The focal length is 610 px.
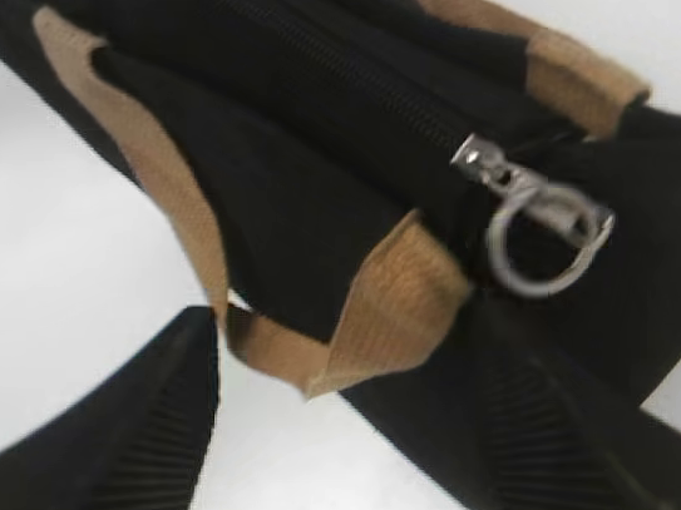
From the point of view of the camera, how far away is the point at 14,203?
41.2 centimetres

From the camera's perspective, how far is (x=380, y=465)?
0.306 meters

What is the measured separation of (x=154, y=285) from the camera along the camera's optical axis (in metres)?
0.368

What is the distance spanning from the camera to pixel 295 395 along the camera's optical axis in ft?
1.073

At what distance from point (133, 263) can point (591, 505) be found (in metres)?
0.342

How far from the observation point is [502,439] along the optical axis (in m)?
0.103

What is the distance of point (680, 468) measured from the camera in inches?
2.72

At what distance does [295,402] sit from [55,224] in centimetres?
19.9

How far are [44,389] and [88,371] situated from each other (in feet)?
0.102

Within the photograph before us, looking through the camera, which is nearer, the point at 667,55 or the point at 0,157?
the point at 667,55

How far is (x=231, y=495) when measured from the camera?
325 millimetres

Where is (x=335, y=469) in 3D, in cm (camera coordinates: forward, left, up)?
(31.2, 0.2, -10.6)

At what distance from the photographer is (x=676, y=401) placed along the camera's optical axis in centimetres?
27.4

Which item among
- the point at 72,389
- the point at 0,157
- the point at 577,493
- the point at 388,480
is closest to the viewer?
the point at 577,493

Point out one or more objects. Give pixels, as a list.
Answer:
- bag (297, 198)
- ring (536, 231)

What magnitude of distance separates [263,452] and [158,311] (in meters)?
0.103

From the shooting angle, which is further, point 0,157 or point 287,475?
point 0,157

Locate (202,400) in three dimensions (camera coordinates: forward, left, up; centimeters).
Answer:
(11.1, 2.4, -2.6)
